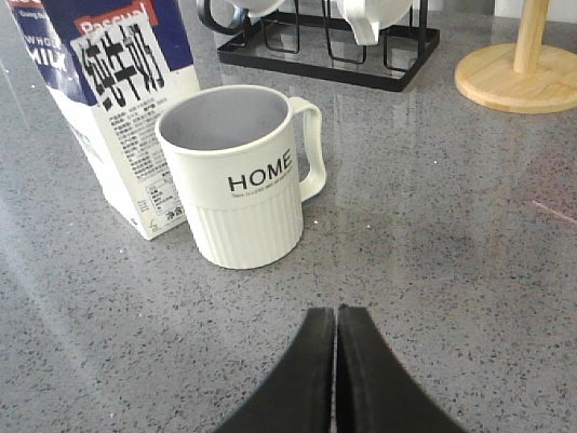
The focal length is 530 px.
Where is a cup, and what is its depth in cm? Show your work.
Location: (227, 127)
Endpoints: (224, 86), (286, 253)
Size in pixels = √((286 - 224)² + (253 - 86)²) = 178 px
Actual size ≈ 12.1 cm
Depth = focal length × actual size / size in pixels = 530 × 12.1 / 178 = 36.0 cm
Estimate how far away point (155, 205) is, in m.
0.378
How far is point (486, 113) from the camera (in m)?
0.491
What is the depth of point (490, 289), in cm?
33.0
